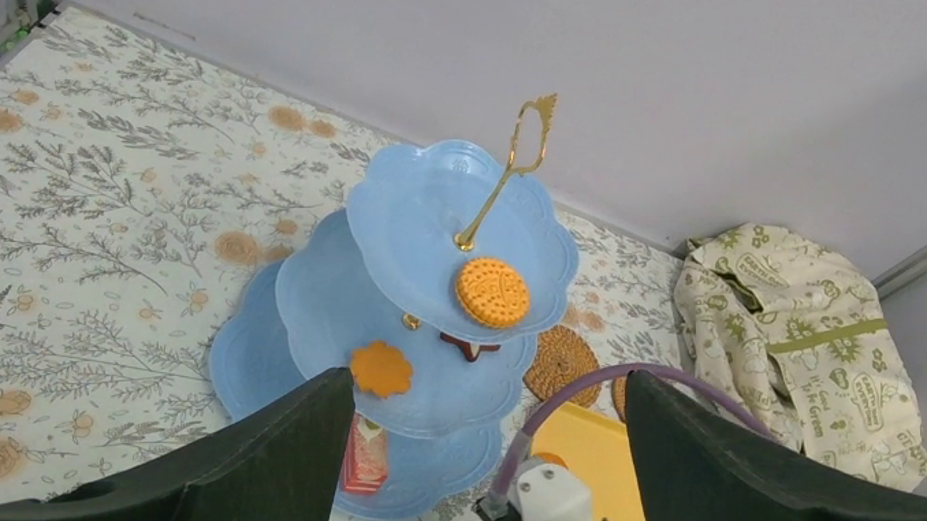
Measure the gap from the fingertips to the blue tier seen at [417, 198]. [m] No need to be exact.
Answer:
about 0.26 m
Hey, is the orange biscuit seen at [490, 285] within 0.4 m of your fingertips right now? Answer yes or no.
Answer:
yes
